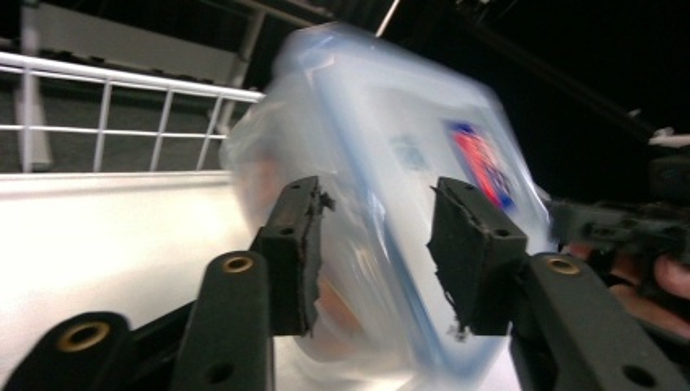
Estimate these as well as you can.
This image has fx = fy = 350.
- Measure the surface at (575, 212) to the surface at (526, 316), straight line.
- It comes to 16.8 cm.
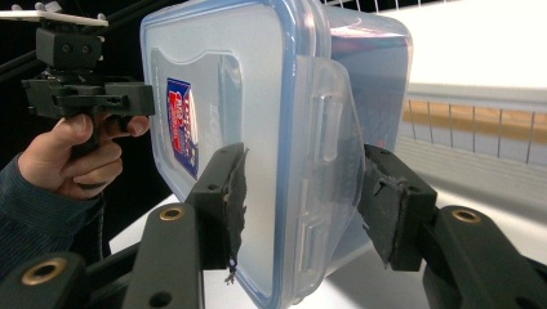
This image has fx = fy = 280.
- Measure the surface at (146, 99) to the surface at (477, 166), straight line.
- It comes to 36.3 cm.
